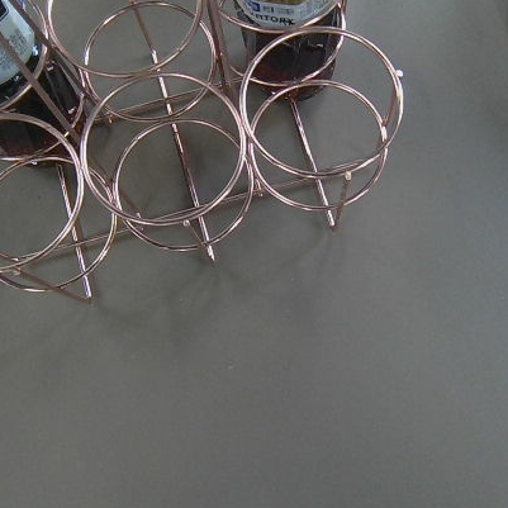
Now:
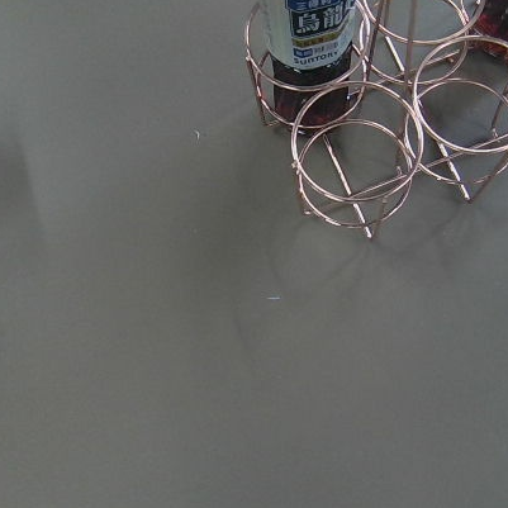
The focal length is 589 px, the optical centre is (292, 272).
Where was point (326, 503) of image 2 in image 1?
out of view
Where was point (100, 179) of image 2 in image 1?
out of view
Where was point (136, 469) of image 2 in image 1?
out of view
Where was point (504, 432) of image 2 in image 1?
out of view
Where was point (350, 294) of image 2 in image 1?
[57, 363]
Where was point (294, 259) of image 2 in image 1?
out of view
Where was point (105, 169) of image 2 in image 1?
out of view
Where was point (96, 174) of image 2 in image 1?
out of view
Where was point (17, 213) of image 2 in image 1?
out of view
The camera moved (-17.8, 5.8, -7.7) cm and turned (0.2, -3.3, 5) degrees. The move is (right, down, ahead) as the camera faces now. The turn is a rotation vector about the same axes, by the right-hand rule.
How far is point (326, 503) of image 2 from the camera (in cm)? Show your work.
In image 1: out of view, so can't triangulate
Depth ≈ 45.5 cm
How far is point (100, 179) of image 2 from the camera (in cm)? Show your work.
In image 1: out of view, so can't triangulate
Depth ≈ 52.1 cm
